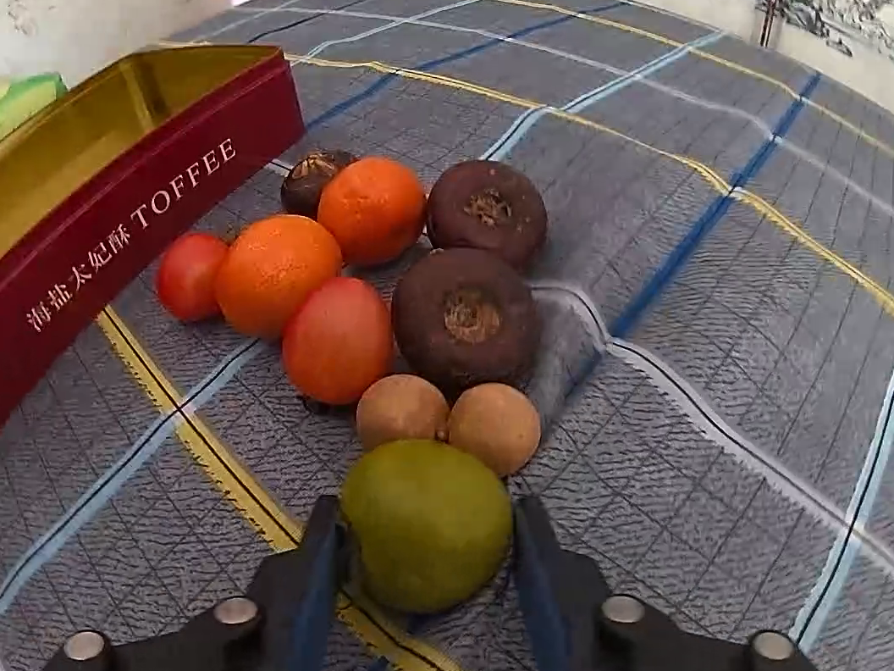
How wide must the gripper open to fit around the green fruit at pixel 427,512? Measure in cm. 3.3
